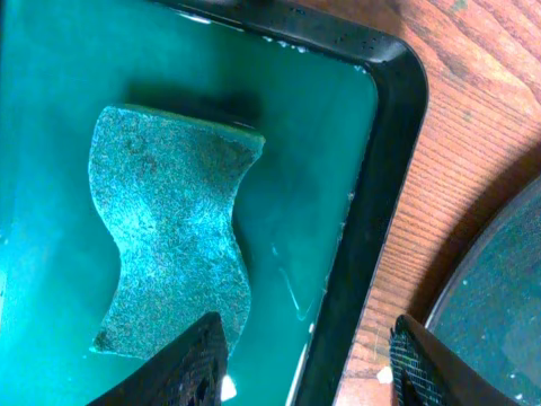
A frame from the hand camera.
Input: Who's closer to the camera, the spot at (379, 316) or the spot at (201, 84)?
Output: spot at (201, 84)
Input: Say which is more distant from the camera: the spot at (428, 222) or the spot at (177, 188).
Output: spot at (428, 222)
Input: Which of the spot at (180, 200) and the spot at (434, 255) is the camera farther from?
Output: spot at (434, 255)
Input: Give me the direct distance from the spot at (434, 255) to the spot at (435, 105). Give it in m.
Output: 0.090
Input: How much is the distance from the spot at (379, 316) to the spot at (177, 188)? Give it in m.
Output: 0.145
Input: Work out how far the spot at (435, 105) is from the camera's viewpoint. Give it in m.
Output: 0.196
